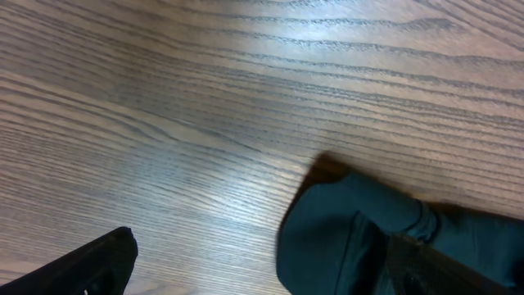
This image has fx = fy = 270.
Straight-line range from the fingertips to the fabric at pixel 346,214: 5.6 inches.
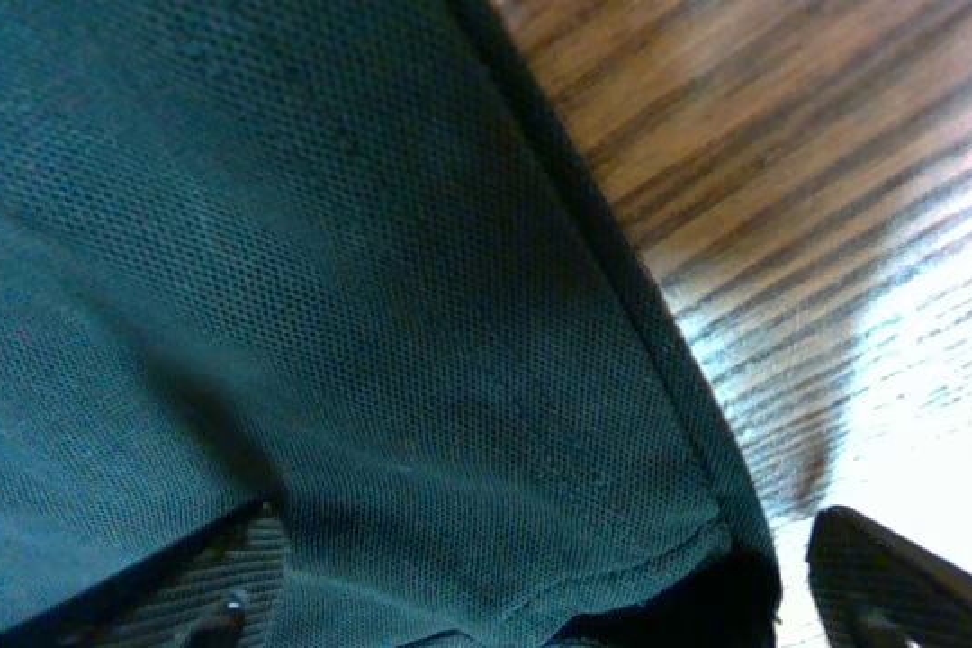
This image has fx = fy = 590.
Straight-line range from the fingertips to the fabric at pixel 321,315: 2.0 inches.
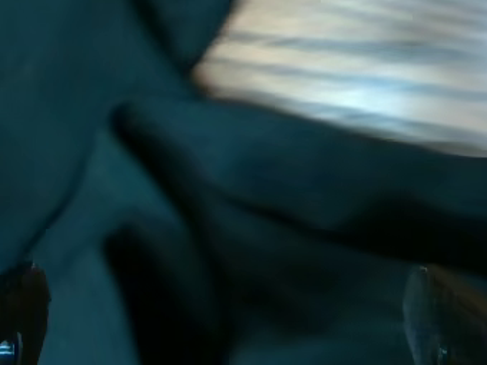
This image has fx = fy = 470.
Straight-line range from the fingertips to the black fabric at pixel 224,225: 3.0 inches.
